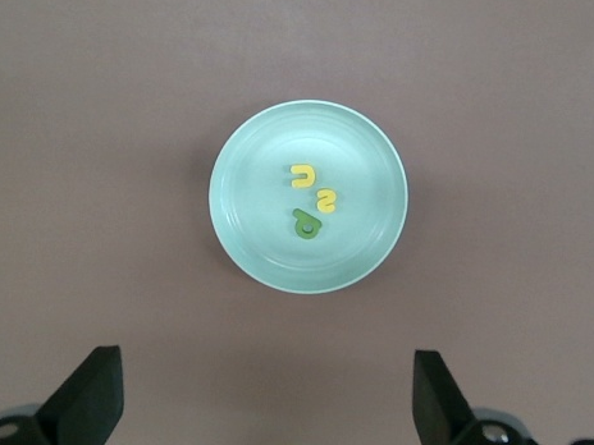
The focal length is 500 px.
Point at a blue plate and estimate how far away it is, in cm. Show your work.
Location: (309, 189)
Endpoints: (209, 196), (406, 196)
Size in pixels = 406 − 209 = 197 px
Physical size ≈ 19.8 cm
Distance = focal length × physical size ÷ size in pixels = 500 × 19.8 ÷ 197 = 50.3 cm
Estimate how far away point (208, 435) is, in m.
0.565
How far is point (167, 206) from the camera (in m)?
0.520
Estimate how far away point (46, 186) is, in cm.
51.4
